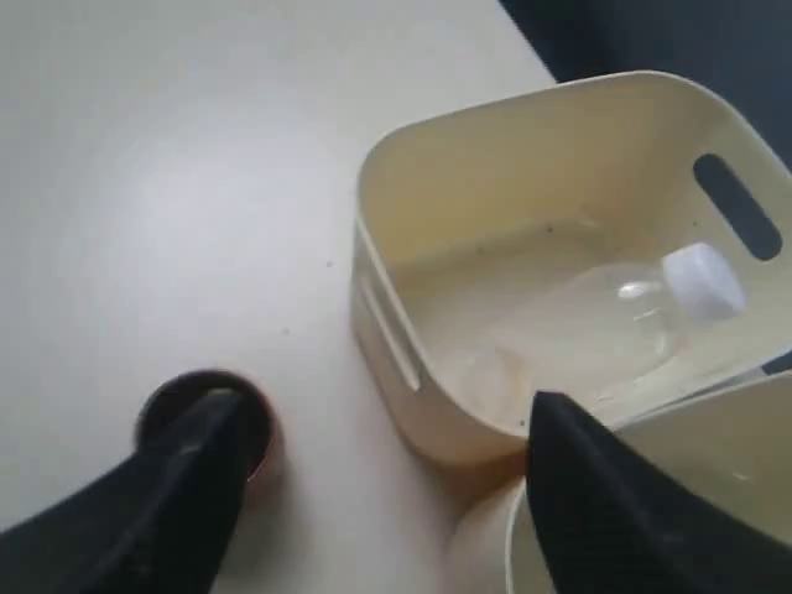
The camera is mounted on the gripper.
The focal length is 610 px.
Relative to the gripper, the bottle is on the right.
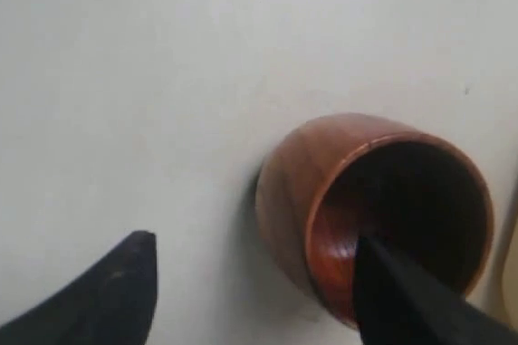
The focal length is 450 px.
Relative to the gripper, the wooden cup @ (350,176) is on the right.
